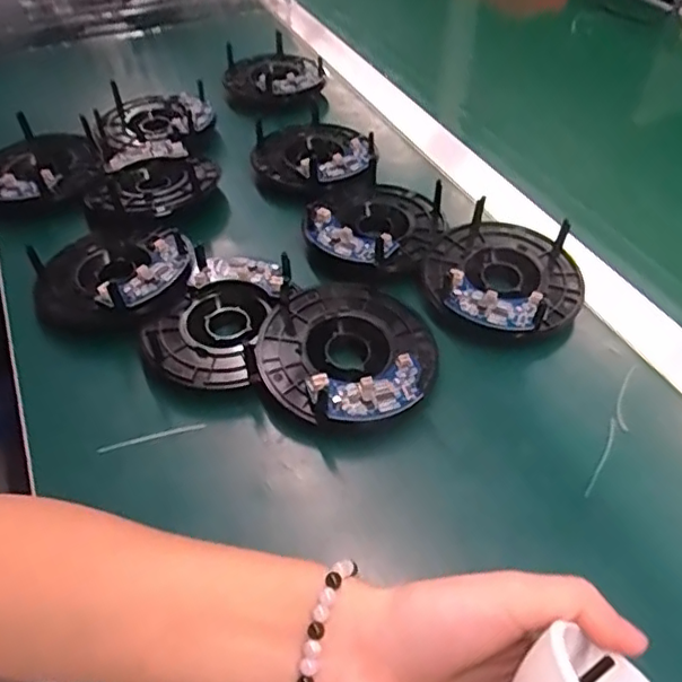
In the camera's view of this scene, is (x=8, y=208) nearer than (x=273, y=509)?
No

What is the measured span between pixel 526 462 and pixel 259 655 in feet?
0.576

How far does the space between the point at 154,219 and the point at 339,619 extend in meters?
0.326

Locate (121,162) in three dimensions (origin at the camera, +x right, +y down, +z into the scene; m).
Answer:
(-0.177, -0.144, 0.512)

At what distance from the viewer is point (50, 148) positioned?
536 millimetres

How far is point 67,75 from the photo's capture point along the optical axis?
78.8 cm

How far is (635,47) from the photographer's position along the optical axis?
86.9 centimetres

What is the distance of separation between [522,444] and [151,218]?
0.293 metres

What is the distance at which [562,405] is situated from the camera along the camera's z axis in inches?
14.25

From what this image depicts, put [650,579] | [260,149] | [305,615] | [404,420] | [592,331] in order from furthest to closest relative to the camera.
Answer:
[260,149] > [592,331] > [404,420] > [650,579] > [305,615]

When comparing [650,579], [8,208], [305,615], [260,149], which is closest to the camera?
[305,615]

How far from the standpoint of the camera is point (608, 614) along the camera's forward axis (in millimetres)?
208

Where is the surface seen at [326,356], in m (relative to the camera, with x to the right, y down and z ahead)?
(-0.008, 0.009, 0.367)

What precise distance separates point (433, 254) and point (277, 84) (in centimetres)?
28.6

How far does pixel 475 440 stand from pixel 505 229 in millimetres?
177

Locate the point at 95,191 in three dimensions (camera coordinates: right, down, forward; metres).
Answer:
(-0.188, -0.115, 0.488)

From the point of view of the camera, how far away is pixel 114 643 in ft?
0.771

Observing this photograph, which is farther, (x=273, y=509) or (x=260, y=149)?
(x=260, y=149)

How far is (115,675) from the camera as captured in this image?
0.241 m

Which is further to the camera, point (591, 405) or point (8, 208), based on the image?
point (8, 208)

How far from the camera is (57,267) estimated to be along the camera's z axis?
0.427m

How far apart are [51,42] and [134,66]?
9.7cm

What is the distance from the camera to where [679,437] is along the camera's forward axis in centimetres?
34.8
